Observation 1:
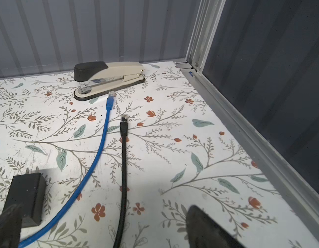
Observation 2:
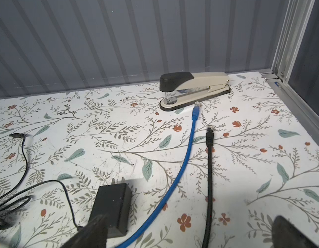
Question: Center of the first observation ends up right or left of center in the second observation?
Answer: Right.

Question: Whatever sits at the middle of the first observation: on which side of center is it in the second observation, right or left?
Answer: Right.

